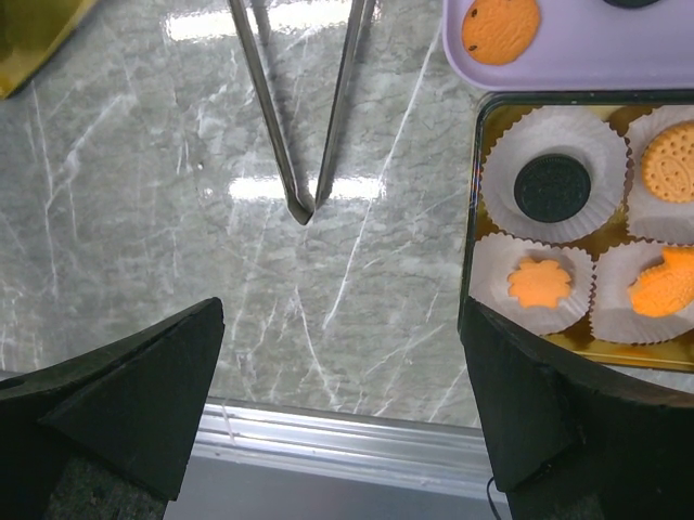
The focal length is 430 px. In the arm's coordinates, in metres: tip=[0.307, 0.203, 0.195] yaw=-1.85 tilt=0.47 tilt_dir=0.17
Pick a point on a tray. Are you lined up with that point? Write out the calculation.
Tray: at (622, 114)
Going straight down, the gripper lands at: (406, 175)
Gap right in the picture ≈ 0.126 m
Gap up in the picture ≈ 0.049 m
Picture right, in the arm's axes = (cos(yaw), sin(yaw)) = (cos(-1.85), sin(-1.85)) = (-0.276, -0.961)
Picture up, in the arm's axes = (-sin(yaw), cos(yaw)) = (0.961, -0.276)
Move = gap right × picture right + gap up × picture up = 0.126 × (-0.276, -0.961) + 0.049 × (0.961, -0.276) = (0.012, -0.135) m
Goal = tip + move = (0.307, 0.203) + (0.012, -0.135) = (0.319, 0.068) m
Length of the move = √(0.012² + (-0.135)²) = 0.136 m
Lined up (within 0.02 m)? 0.136 ≥ 0.02, so no
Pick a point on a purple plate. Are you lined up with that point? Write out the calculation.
Purple plate: at (591, 46)
Going straight down, the gripper lands at: (406, 175)
Gap right in the picture ≈ 0.106 m
Gap up in the picture ≈ 0.084 m
Picture right, in the arm's axes = (cos(yaw), sin(yaw)) = (cos(-1.85), sin(-1.85)) = (-0.276, -0.961)
Picture up, in the arm's axes = (-sin(yaw), cos(yaw)) = (0.961, -0.276)
Move = gap right × picture right + gap up × picture up = 0.106 × (-0.276, -0.961) + 0.084 × (0.961, -0.276) = (0.051, -0.125) m
Goal = tip + move = (0.307, 0.203) + (0.051, -0.125) = (0.358, 0.078) m
Length of the move = √(0.051² + (-0.125)²) = 0.135 m
Lined up (within 0.02 m)? 0.135 ≥ 0.02, so no
